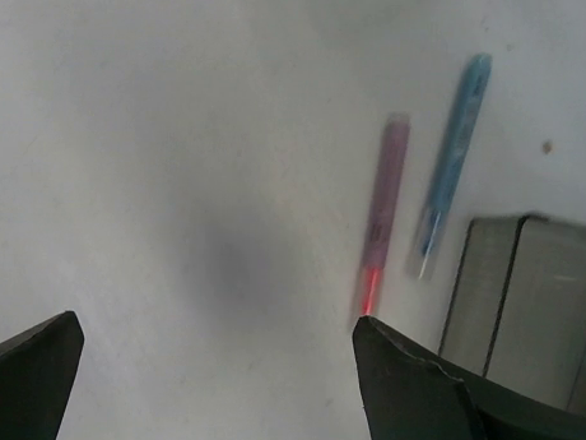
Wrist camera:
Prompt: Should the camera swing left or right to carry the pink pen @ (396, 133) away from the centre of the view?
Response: left

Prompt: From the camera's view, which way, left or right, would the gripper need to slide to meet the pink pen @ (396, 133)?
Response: right

